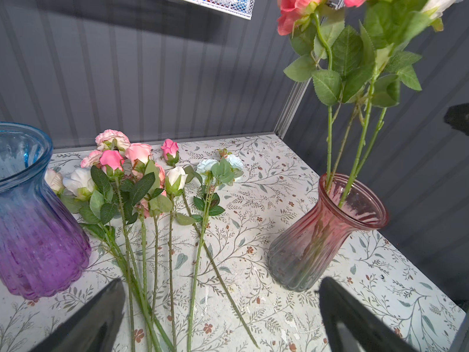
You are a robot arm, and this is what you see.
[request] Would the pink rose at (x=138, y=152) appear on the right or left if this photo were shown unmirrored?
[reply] left
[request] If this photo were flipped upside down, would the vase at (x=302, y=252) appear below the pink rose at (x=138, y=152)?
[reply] no
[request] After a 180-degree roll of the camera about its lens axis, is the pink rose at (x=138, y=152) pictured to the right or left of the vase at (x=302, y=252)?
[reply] right
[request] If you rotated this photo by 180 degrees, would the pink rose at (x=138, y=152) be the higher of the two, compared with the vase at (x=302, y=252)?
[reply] no
